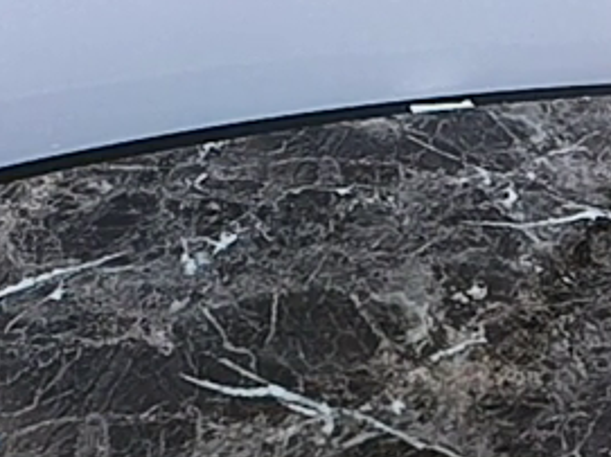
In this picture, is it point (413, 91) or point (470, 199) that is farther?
point (413, 91)

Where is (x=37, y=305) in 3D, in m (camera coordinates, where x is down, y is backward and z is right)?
(0.038, -0.398, -0.144)

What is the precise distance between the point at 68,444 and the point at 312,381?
5.14 inches

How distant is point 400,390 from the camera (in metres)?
0.407

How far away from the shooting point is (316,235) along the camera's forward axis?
47.8cm

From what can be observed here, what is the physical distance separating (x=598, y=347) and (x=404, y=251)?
0.455 ft

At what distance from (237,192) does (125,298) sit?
11.1cm

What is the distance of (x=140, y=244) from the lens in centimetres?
44.3

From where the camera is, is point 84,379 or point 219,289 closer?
point 84,379

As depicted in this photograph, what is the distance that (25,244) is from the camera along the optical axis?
425 mm

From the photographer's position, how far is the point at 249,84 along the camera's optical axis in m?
0.546

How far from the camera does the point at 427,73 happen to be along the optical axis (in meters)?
0.624

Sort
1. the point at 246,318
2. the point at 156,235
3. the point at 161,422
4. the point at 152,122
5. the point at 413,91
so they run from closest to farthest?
the point at 161,422 < the point at 246,318 < the point at 156,235 < the point at 152,122 < the point at 413,91

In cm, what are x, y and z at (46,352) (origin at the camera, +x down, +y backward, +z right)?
(6.0, -37.9, -13.3)

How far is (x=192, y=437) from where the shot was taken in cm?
36.2

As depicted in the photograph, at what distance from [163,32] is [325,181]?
145 millimetres

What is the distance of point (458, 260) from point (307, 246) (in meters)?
0.099

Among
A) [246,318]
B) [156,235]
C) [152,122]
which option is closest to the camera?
[246,318]

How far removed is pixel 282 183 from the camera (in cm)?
50.4

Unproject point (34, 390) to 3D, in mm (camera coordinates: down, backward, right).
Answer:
(76, -361, -135)

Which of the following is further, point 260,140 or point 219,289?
point 260,140

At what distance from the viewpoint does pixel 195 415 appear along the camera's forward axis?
0.371 m

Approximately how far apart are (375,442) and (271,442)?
2.12 inches
